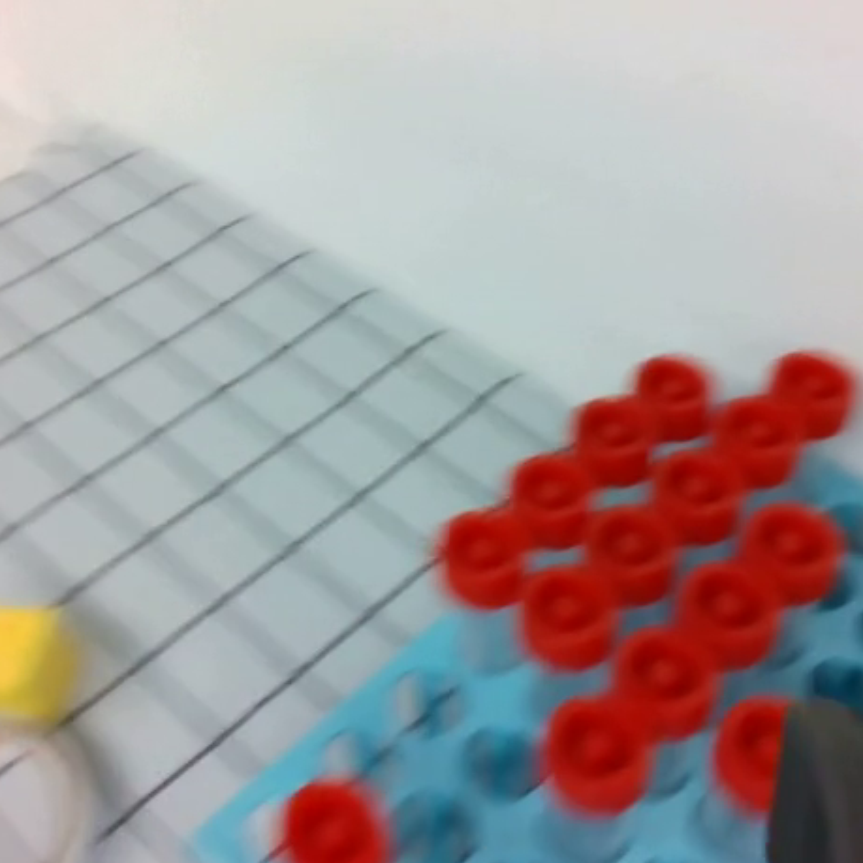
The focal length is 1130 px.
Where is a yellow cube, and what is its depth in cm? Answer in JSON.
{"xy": [8, 666], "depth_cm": 41.8}
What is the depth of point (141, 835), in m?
0.404
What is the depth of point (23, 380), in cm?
56.3
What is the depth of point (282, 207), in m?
0.593
